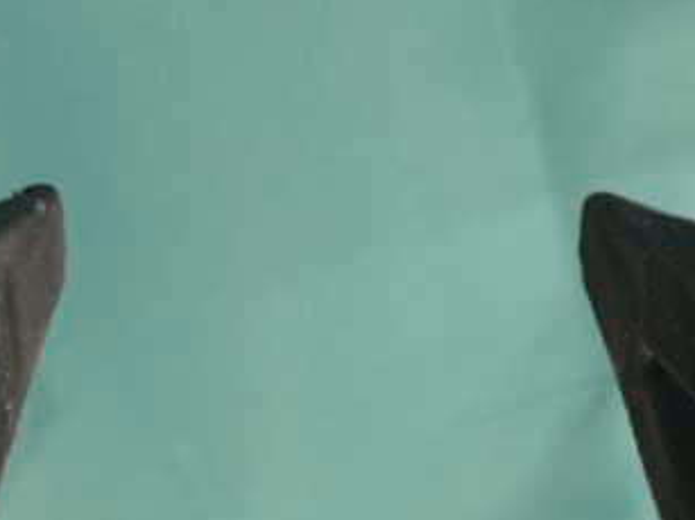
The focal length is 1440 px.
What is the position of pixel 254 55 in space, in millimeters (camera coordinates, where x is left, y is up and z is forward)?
(27, 59, 412)

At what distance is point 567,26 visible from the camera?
423 mm

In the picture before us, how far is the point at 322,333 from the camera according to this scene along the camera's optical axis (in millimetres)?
454

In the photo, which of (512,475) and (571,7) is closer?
(571,7)

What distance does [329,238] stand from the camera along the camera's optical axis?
0.44 m

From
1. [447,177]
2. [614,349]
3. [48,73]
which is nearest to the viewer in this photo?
[614,349]

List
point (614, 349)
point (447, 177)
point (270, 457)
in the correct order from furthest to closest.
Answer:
point (270, 457), point (447, 177), point (614, 349)

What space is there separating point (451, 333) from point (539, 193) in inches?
2.10

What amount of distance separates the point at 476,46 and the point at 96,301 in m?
0.14

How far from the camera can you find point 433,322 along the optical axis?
458 mm

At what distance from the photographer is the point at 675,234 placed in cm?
14.2

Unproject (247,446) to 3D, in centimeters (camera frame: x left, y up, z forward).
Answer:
(3.2, -6.0, 46.7)

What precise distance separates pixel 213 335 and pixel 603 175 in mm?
130

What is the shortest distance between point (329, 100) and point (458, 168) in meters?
0.05

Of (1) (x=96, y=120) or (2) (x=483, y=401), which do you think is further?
(2) (x=483, y=401)

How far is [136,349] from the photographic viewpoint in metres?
0.45

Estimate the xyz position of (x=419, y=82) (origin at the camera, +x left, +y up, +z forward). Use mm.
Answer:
(-21, 52, 424)

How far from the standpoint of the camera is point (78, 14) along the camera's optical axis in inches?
15.74

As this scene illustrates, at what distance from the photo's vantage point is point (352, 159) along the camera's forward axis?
431 mm

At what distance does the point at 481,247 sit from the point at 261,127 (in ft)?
0.26

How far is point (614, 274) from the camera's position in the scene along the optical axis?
0.500 feet

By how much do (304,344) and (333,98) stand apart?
82 millimetres

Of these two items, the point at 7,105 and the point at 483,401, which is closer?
the point at 7,105
